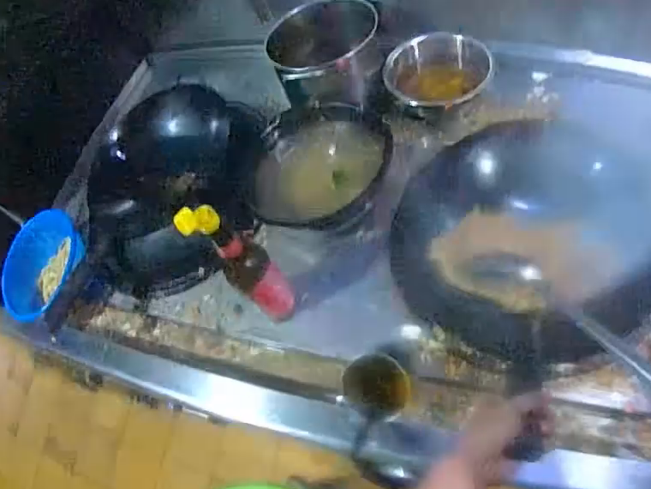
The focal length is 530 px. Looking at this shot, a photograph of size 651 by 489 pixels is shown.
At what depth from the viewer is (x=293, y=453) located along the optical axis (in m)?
1.36

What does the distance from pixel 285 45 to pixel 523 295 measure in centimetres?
69.0

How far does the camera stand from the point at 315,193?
92.9 centimetres

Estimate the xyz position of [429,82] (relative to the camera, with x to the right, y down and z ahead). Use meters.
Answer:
(0.185, -0.310, 0.957)

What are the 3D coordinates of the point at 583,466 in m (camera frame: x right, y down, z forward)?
(0.369, 0.329, 0.660)

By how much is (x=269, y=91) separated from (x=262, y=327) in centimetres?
46.4

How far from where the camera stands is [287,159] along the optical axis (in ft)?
3.14

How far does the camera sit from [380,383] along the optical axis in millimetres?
691

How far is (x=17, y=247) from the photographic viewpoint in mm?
998

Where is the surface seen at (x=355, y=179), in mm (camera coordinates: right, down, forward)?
(51, -114, 926)

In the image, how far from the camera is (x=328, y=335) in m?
0.84

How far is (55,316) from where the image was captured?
36.82 inches

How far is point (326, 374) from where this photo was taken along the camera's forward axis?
830 mm

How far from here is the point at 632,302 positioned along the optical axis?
0.62 m
